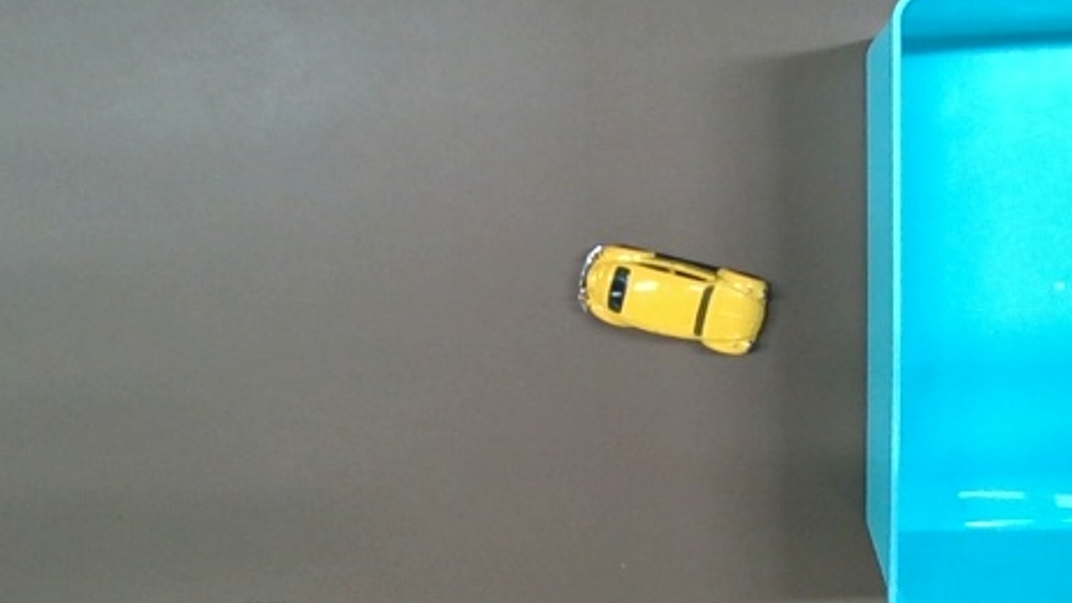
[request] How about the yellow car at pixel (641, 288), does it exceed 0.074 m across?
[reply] no
